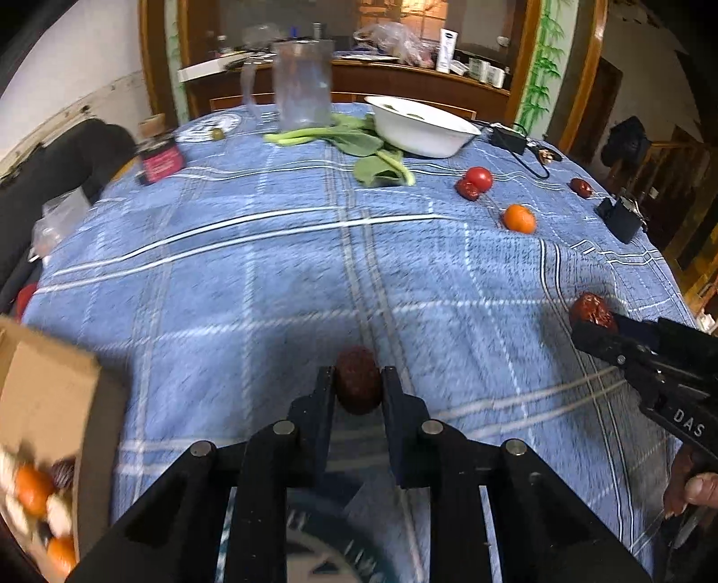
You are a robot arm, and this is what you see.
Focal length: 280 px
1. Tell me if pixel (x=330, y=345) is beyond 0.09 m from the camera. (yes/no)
Yes
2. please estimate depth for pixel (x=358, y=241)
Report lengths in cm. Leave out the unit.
18.8
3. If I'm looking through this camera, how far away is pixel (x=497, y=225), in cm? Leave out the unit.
23.3
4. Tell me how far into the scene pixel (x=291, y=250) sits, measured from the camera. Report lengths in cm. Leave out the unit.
18.8
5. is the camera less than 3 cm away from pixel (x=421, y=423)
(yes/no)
No
